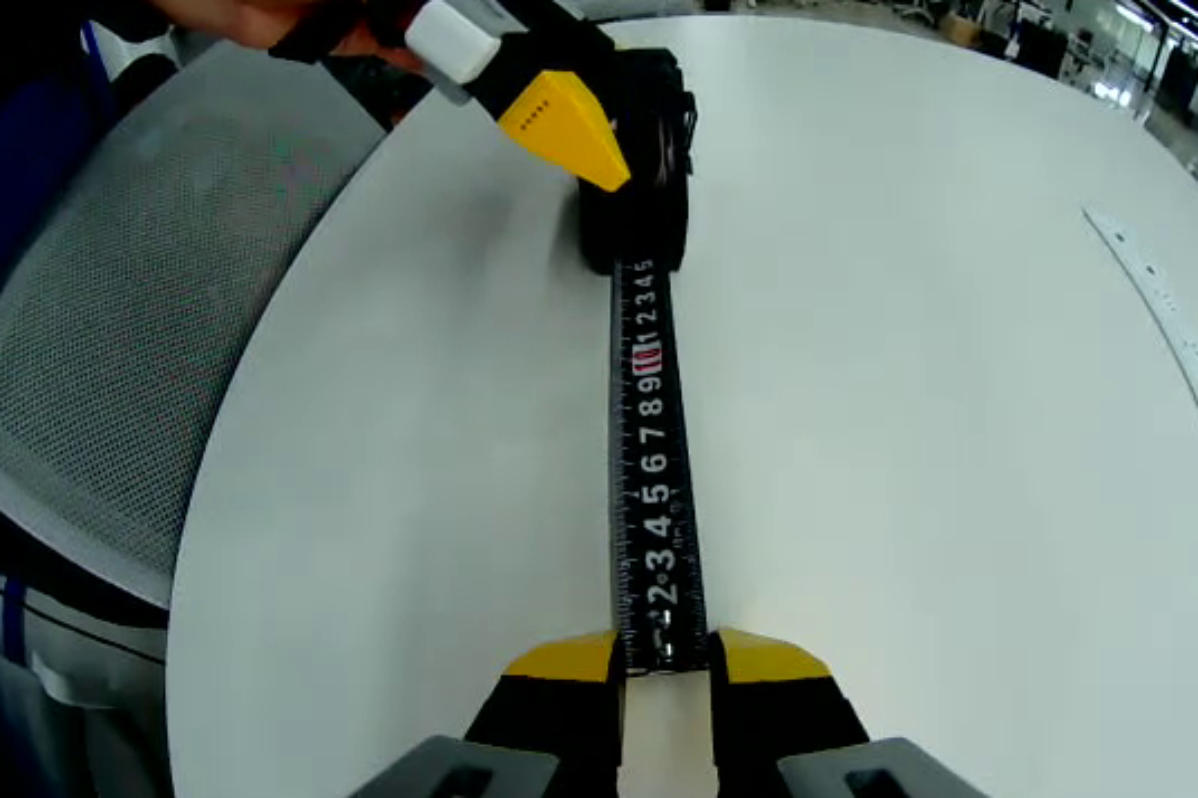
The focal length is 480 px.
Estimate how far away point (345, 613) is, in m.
0.13
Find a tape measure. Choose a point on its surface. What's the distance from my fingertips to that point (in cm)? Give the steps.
Where the fingertips would meet: at (667, 627), depth ≈ 12.5 cm
Tape measure: at (662, 627), depth ≈ 10.8 cm
Ahead = object depth − fingertip depth = 10.8 − 12.5 = -1.7 cm
Right of the fingertips ≈ -0.2 cm
Down from the fingertips ≈ -0.9 cm
Distance = √(ahead² + right² + down²) = √((-1.7)² + (-0.2)² + (-0.9)²) = 1.9 cm
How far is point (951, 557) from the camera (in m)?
0.12
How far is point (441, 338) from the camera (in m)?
0.19
